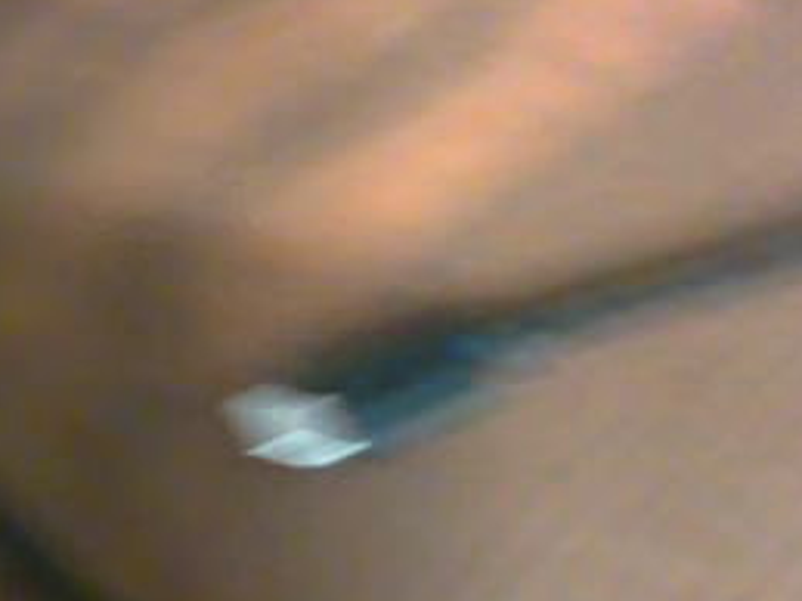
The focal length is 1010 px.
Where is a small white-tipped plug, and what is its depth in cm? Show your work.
Position in the image: (298, 422)
Edges: (225, 417), (366, 439)
Apparent span = √((366 − 225)² + (439 − 417)²) = 143 px
Real span ≈ 1.7 cm
Depth = focal length × real span ÷ apparent span = 1010 × 1.7 ÷ 143 = 12.0 cm
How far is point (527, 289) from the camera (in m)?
0.131
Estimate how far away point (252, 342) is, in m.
0.123
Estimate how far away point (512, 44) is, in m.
0.138
